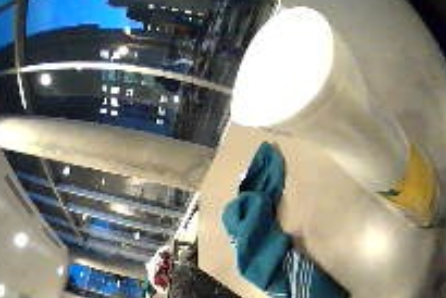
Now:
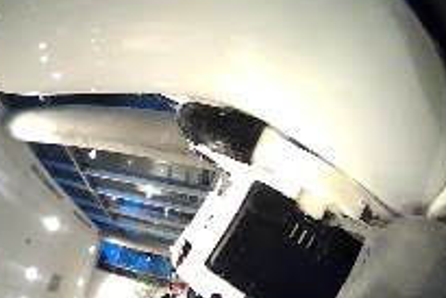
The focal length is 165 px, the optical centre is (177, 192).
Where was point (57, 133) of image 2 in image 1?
[37, 144]
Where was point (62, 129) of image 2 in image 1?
[43, 140]
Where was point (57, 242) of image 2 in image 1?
[26, 260]
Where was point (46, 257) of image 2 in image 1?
[14, 275]
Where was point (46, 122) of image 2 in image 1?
[28, 132]
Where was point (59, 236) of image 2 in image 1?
[29, 253]
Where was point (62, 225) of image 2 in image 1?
[31, 242]
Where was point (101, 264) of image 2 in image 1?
[69, 287]
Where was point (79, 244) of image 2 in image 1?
[48, 264]
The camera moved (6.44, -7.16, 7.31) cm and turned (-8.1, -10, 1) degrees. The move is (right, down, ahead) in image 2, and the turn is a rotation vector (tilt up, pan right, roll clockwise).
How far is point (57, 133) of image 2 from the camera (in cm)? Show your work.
In image 1: (37, 144)
Lens distortion: too large to triangulate
Estimated depth ≈ 183.5 cm
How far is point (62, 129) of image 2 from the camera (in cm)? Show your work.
In image 1: (43, 140)
Lens distortion: too large to triangulate
Estimated depth ≈ 178.4 cm
